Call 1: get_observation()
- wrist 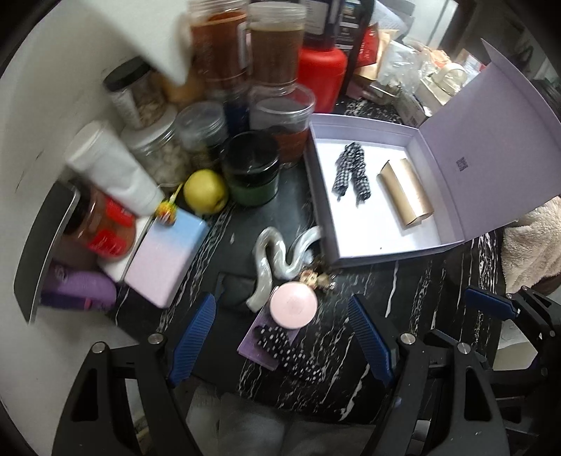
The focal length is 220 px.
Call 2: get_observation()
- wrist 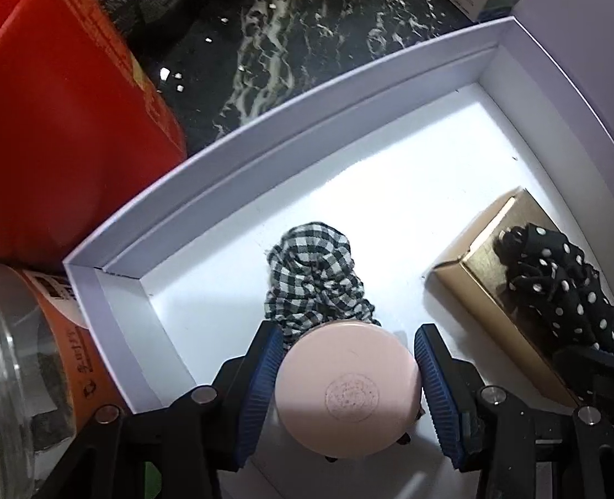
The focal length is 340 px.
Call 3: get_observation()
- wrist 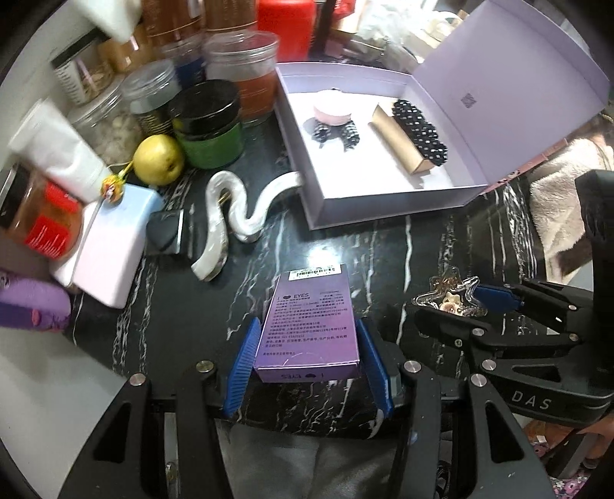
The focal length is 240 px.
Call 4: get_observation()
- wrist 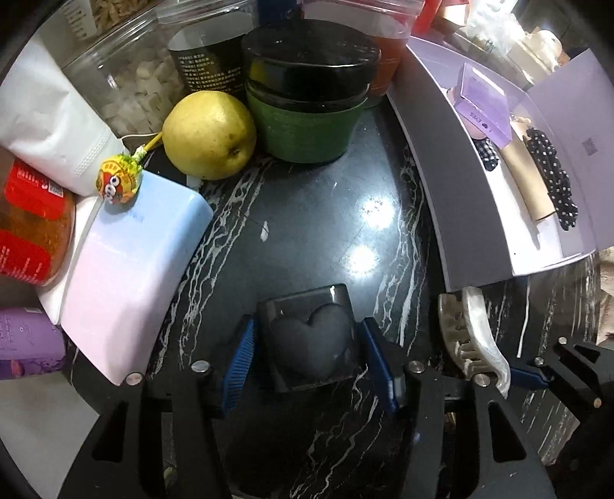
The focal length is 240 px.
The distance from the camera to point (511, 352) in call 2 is 0.132 metres.
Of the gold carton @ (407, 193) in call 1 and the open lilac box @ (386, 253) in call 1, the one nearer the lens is the open lilac box.
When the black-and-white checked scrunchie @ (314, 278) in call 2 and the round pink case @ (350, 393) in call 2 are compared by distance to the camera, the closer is the round pink case.
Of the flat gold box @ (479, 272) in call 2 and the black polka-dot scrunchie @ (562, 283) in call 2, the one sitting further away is the flat gold box.
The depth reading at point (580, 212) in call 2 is 0.142 metres.
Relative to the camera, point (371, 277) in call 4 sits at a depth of 0.134 metres.
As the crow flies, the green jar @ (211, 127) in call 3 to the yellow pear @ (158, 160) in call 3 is 0.062 metres.
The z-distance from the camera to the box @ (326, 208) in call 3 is 0.186 metres.
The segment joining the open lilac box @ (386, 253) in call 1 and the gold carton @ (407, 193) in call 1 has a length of 0.117 metres.
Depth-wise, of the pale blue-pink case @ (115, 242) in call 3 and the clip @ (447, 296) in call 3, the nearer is the clip.
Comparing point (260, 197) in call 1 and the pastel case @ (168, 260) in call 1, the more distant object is point (260, 197) in call 1.
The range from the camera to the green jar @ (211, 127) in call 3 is 0.174 metres.
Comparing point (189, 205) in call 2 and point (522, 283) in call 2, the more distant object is point (189, 205) in call 2.
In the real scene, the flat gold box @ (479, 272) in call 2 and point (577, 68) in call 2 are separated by 0.107 metres, point to point.
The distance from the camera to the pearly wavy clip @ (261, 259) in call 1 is 0.231 metres.
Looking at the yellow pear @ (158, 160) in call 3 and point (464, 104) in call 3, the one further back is point (464, 104) in call 3.
